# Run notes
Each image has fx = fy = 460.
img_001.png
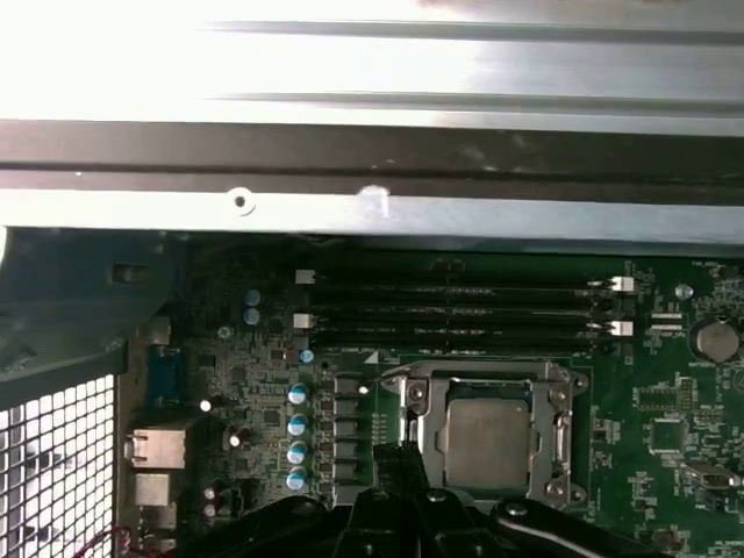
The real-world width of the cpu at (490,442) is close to 40 mm.
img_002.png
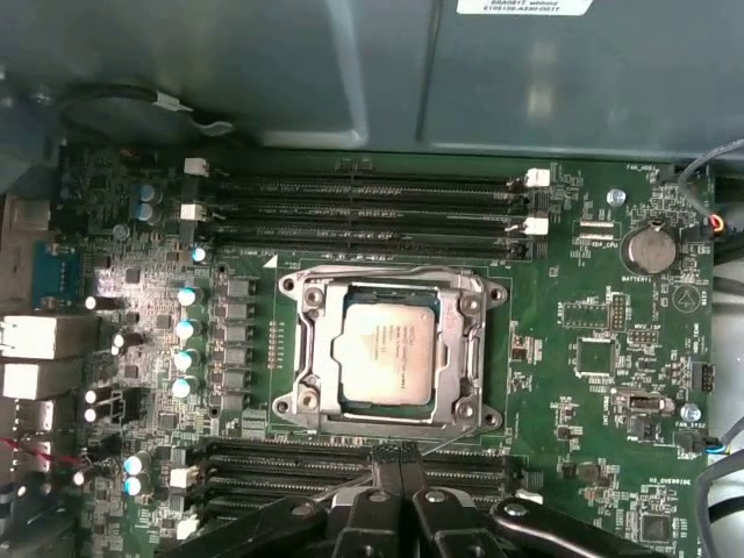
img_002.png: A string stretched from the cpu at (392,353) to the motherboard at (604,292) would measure 99 mm.
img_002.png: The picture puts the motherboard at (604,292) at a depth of 206 mm.
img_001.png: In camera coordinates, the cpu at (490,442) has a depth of 220 mm.
